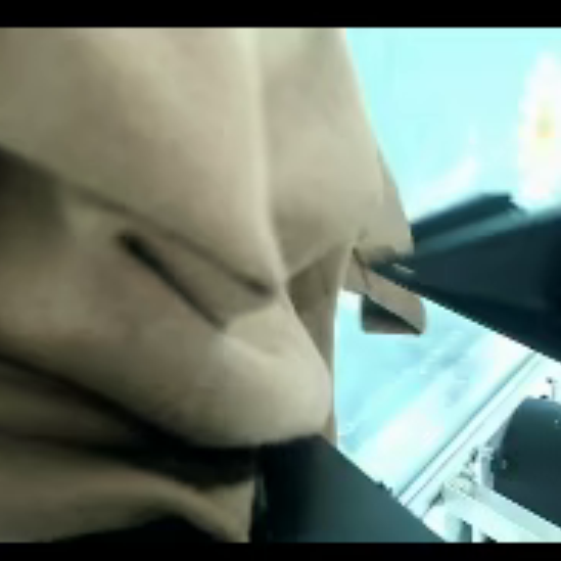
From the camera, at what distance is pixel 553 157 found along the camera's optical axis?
1.913ft

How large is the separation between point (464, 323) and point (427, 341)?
5.2cm

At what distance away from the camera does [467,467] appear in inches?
20.37

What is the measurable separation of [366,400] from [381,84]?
0.541 feet

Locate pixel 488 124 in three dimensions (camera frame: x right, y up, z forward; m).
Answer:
(0.133, 0.100, 0.480)

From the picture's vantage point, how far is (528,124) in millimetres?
534

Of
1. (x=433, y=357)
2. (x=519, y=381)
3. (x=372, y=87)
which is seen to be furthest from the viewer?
(x=519, y=381)

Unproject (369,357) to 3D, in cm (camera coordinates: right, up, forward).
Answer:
(4.7, -4.1, 39.5)

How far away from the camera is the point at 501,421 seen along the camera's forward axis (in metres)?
0.557

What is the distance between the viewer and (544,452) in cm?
54.4

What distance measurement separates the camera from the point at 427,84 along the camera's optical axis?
1.342ft

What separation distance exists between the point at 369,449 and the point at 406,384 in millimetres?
48

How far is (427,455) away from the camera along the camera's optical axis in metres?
0.470

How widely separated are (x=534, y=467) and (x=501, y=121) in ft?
0.818

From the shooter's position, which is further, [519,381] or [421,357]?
[519,381]

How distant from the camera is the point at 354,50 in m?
0.348

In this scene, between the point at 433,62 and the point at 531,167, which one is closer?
the point at 433,62

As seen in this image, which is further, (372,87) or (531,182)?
(531,182)

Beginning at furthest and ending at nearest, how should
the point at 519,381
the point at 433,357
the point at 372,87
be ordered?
the point at 519,381 → the point at 433,357 → the point at 372,87

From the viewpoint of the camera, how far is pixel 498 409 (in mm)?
551

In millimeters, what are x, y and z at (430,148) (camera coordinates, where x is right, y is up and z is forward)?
(85, 74, 421)

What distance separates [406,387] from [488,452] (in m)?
0.149

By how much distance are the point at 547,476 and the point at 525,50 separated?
298mm
